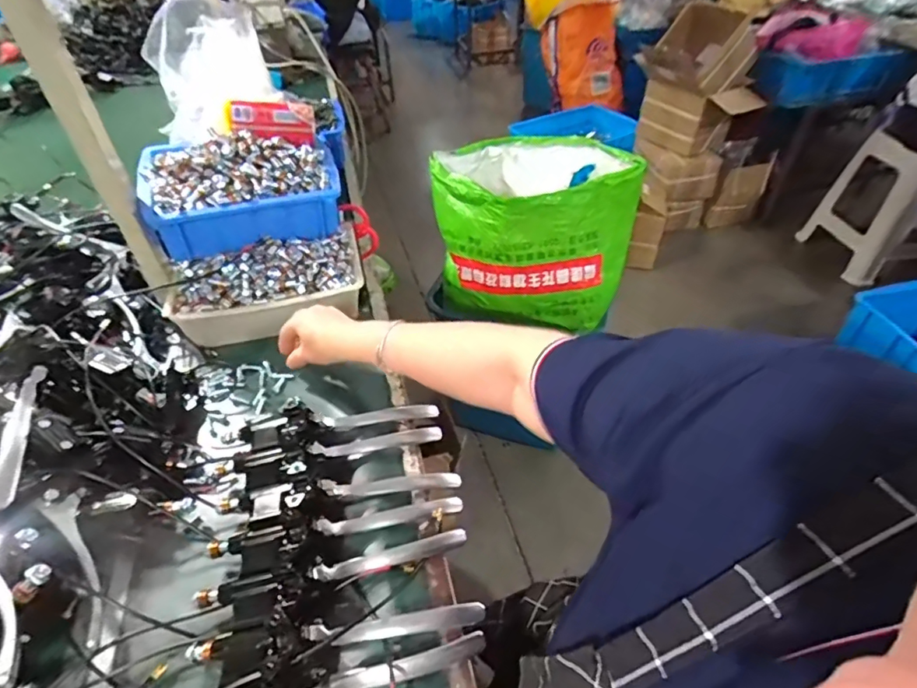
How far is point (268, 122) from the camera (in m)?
0.69
